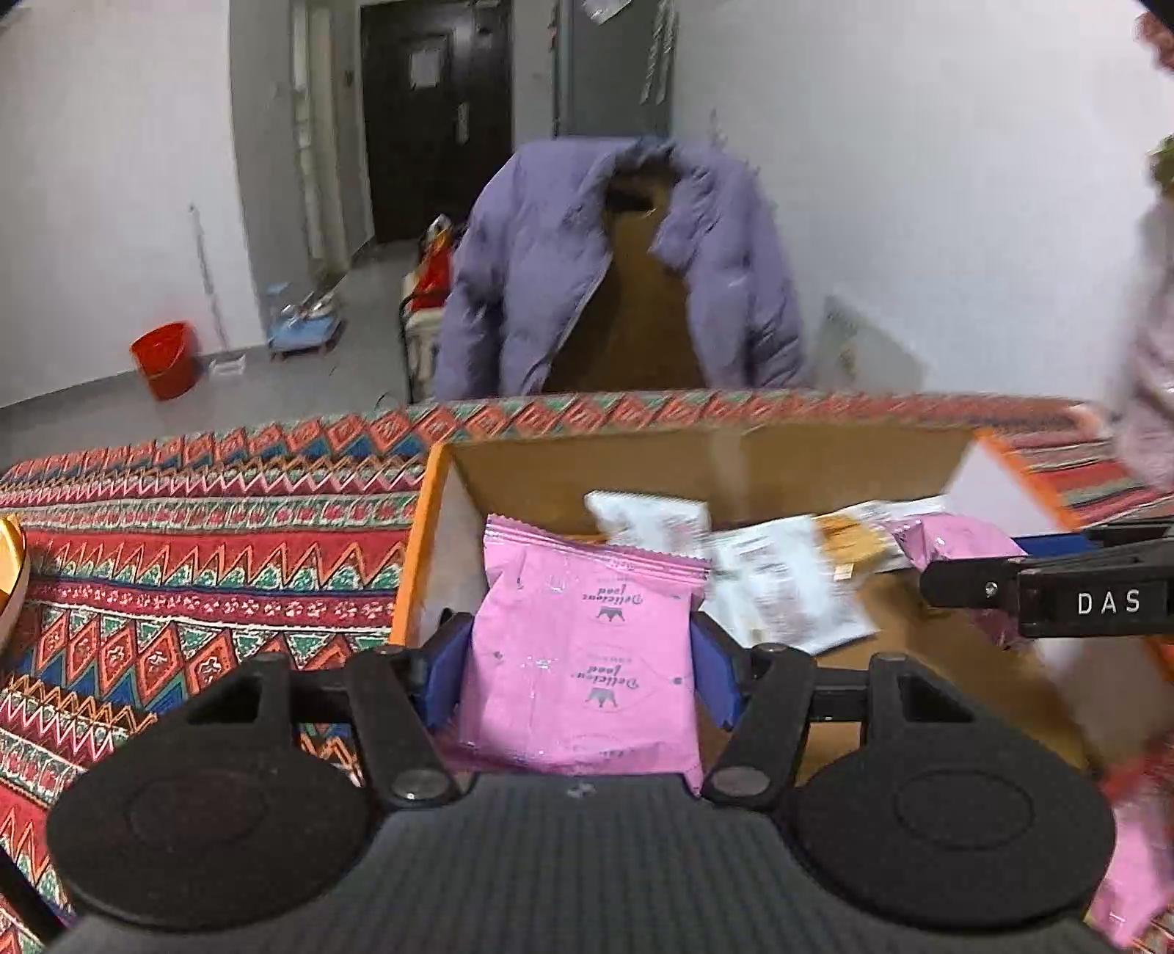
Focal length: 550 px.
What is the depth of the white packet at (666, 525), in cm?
27.0
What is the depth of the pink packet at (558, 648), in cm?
14.0
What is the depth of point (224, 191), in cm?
174.5
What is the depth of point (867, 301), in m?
1.106
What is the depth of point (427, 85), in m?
3.249
